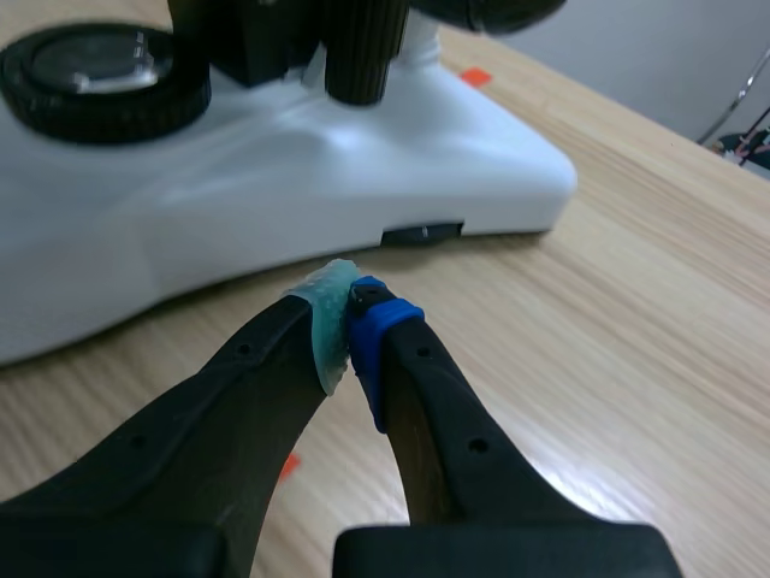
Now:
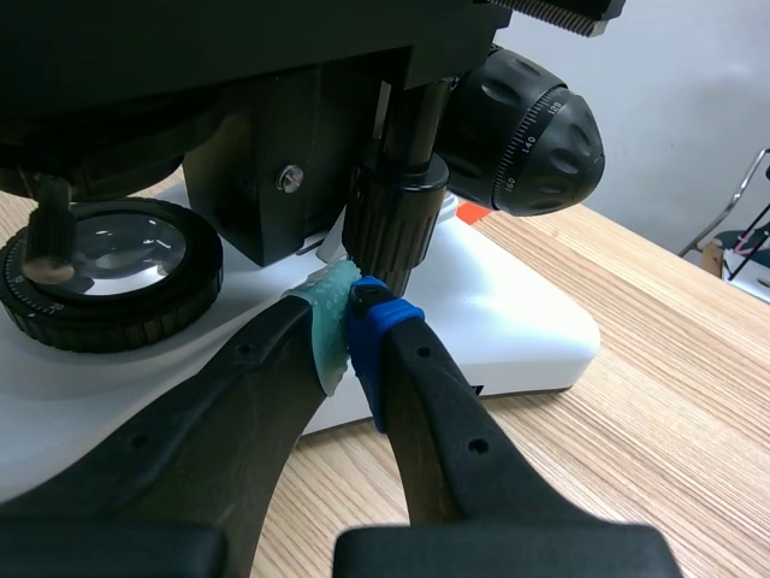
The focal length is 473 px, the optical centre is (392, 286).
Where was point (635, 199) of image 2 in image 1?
[638, 104]
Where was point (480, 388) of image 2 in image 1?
[460, 227]
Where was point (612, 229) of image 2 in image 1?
[602, 103]
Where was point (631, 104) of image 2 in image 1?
out of view
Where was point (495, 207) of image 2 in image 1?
[470, 26]
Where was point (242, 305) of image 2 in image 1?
[231, 118]
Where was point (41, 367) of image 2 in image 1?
[49, 161]
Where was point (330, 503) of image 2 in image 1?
hidden
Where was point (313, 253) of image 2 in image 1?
[297, 81]
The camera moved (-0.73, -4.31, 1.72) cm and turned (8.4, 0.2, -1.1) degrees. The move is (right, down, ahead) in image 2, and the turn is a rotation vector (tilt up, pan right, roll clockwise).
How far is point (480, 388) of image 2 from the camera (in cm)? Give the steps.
Same point in image 1: (460, 227)
Lens distortion: small
With the camera's turn undone = (460, 227) rotated by (-8.4, -0.2, 1.1) degrees = (458, 298)
Shift in y = 298 - 388 = -90 px
Pixels from centre = 298 - 286 = 12 px
Depth = (focal length × move down - pixels from centre × move ahead) / shift = (473 × (-4.31) - 12 × 1.72) / (-90) = (-2038.63 - 20.64) / (-90) = -2059.27 / (-90) = 22.9 cm
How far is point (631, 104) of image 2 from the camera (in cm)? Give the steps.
Same point in image 1: out of view, so can't triangulate
Estimated depth ≈ 104.2 cm
